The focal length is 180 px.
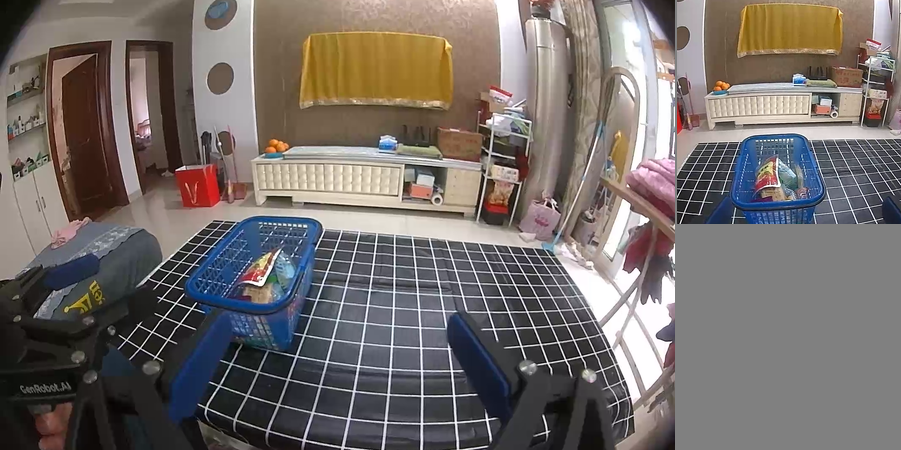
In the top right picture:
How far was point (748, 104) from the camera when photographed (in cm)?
183.1

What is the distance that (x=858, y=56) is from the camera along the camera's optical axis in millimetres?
2052

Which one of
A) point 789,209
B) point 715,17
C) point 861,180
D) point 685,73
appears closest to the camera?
point 789,209

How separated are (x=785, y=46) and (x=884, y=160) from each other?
1.676 m

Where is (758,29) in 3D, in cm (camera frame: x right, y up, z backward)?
(-35.8, 94.3, -182.6)

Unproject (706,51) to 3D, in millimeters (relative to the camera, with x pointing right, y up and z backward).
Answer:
(-1029, 792, -1950)

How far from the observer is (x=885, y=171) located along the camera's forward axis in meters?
0.523

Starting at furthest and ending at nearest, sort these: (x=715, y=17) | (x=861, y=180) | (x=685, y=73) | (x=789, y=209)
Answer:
(x=685, y=73), (x=715, y=17), (x=861, y=180), (x=789, y=209)

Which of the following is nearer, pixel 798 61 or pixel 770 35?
pixel 770 35

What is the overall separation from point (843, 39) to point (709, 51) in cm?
161.7

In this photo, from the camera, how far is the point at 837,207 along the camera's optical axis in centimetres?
39.3

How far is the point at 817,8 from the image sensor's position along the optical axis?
5.828 ft

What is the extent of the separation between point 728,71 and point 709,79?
0.268 metres

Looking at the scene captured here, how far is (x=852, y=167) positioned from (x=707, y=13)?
225.4 cm

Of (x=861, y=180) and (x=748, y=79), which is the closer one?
(x=861, y=180)

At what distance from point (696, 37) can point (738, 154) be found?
1905 mm

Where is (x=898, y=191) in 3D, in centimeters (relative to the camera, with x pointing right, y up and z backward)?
(33.5, -23.3, -42.5)

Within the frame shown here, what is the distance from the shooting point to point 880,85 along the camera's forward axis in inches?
70.74

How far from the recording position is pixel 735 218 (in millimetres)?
363

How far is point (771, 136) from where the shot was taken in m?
0.503

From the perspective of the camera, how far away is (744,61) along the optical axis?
2.021 metres

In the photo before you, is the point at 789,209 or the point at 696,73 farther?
the point at 696,73

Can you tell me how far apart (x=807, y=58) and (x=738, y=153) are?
1647 mm
